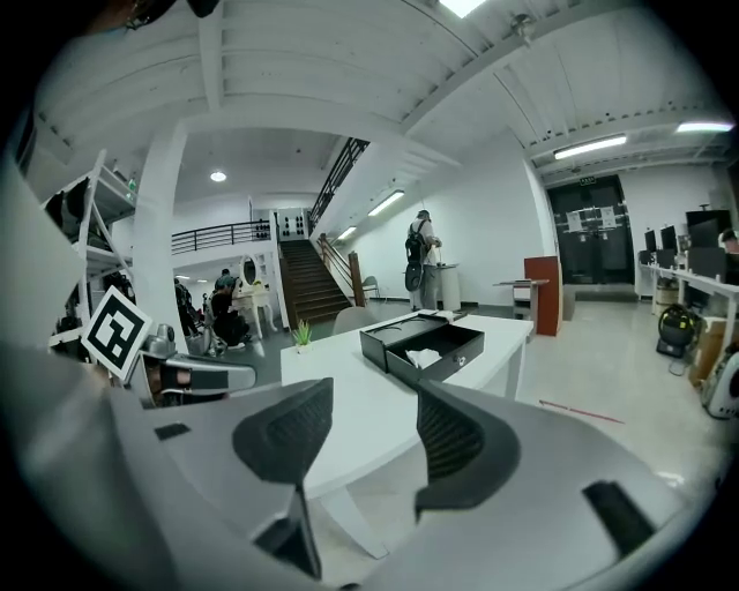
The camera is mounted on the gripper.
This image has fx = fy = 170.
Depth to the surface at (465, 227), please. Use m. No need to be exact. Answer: About 2.63 m from the camera.
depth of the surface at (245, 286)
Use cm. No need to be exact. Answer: That's 298 cm.
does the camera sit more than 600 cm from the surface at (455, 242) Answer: No
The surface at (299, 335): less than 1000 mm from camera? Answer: Yes
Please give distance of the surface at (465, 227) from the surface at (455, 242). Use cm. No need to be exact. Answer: I get 32 cm.
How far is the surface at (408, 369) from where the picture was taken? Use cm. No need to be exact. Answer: It's 33 cm away.
